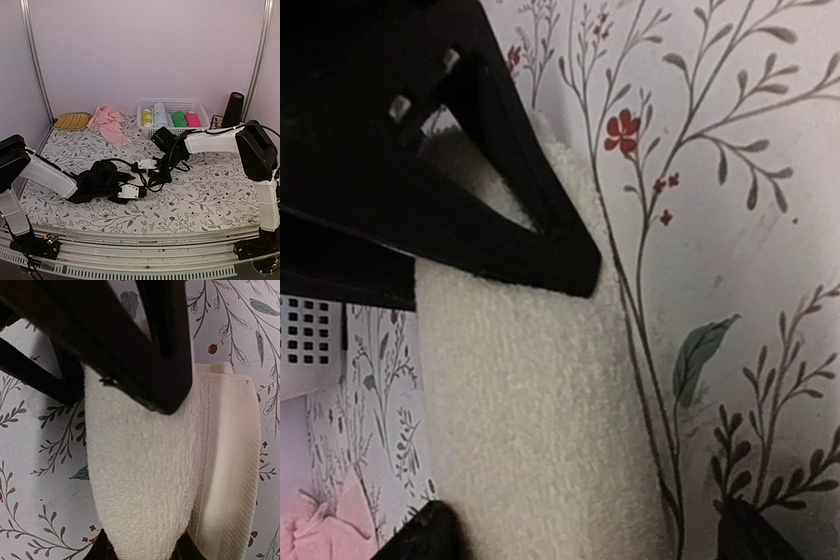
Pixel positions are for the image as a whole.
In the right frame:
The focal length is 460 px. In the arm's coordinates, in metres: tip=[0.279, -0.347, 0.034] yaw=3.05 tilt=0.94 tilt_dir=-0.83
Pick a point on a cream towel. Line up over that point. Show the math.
Cream towel: at (535, 423)
Spot straight below the gripper: (588, 524)
Error right in the picture: about -0.002 m
Error up in the picture: about 0.025 m
Picture right, in the arm's axes = (cos(yaw), sin(yaw)) = (cos(3.05), sin(3.05)) = (-0.996, 0.091)
Picture up, in the arm's axes = (-sin(yaw), cos(yaw)) = (-0.091, -0.996)
Move = error right * picture right + error up * picture up = -0.002 * (-0.996, 0.091) + 0.025 * (-0.091, -0.996) = (0.000, -0.025) m
New position = tip + move = (0.279, -0.347) + (0.000, -0.025) = (0.279, -0.372) m
Length of the move = sqrt(0.000^2 + (-0.025)^2) = 0.025 m
Already lined up (within 0.02 m)? 0.025 >= 0.02, so no
